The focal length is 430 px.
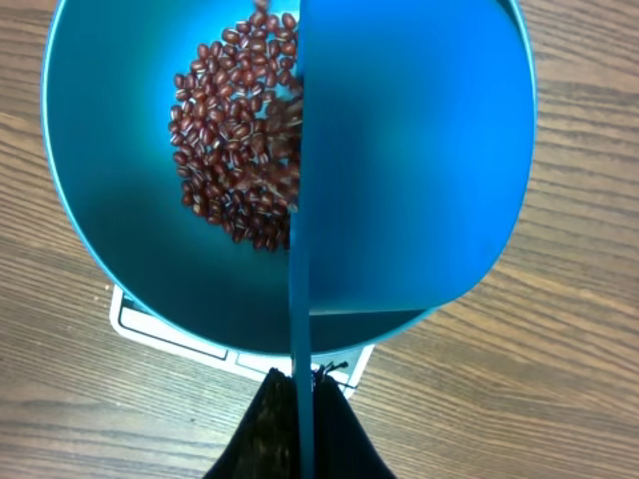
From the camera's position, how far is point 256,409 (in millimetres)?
74

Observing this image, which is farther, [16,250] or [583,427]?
[583,427]

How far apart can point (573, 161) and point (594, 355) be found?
12.2cm

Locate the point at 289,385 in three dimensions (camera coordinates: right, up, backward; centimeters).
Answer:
(-0.6, -2.8, -8.3)

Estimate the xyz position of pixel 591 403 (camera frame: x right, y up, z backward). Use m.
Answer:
(0.174, -0.105, -0.278)

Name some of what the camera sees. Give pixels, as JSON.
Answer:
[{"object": "scoop", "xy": [421, 174]}]

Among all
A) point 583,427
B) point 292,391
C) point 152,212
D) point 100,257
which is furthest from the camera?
point 583,427

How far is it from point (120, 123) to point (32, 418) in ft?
0.750

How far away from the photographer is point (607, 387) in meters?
0.275

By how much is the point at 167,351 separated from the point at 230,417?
0.198ft

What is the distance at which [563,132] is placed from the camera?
0.244 meters

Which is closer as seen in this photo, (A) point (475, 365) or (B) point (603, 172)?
(B) point (603, 172)

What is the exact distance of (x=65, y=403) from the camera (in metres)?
0.281

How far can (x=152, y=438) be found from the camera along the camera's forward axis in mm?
286

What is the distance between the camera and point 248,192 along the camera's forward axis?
202 mm

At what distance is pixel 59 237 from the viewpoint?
25.8cm

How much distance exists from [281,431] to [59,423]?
29.2cm

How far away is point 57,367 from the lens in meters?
0.276
